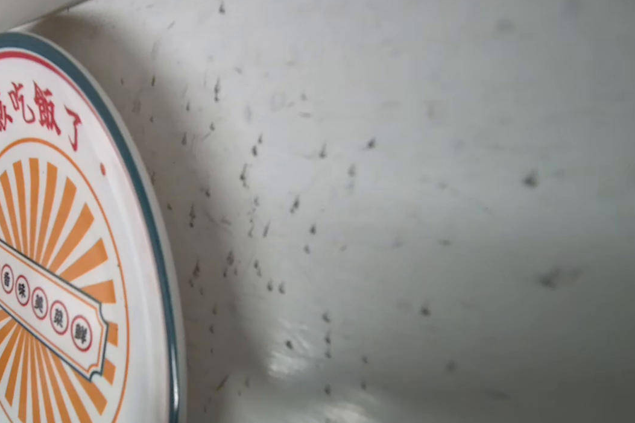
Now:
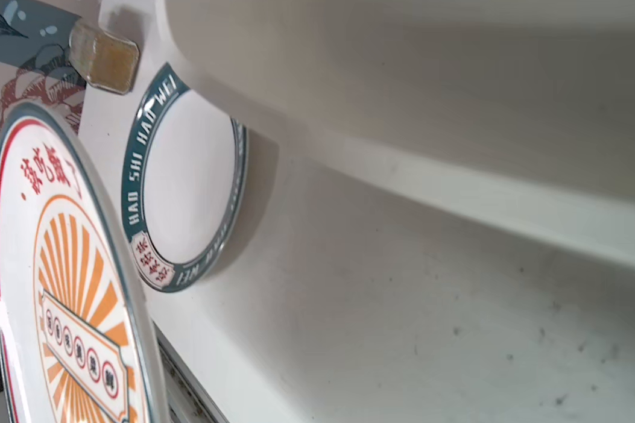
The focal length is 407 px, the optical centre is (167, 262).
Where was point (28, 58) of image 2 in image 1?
out of view
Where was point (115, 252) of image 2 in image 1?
moved
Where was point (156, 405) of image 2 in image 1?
moved
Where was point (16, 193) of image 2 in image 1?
out of view
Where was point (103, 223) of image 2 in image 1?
moved
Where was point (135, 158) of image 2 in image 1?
out of view
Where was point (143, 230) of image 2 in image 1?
out of view
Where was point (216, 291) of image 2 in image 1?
out of view
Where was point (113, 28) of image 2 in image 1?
out of view
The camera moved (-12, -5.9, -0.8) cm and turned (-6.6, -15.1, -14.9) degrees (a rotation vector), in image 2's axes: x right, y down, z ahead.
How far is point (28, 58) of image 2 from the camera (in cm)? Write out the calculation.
Same point in image 1: out of view, so can't triangulate
Depth by eye ≈ 58.4 cm
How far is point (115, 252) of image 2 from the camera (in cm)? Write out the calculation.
Same point in image 1: it moved, so can't triangulate
Depth by eye ≈ 8.7 cm
